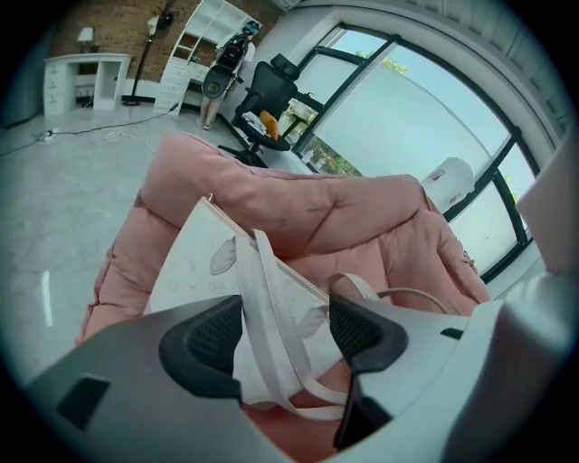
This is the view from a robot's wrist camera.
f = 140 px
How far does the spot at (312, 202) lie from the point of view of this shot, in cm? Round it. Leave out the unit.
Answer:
31
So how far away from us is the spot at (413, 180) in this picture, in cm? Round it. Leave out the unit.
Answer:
33
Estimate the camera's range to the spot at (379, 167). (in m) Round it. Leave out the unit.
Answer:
1.24
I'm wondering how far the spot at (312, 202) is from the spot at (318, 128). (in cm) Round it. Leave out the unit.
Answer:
174
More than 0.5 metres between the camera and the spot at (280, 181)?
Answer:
no
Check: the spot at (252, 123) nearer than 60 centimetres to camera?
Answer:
no
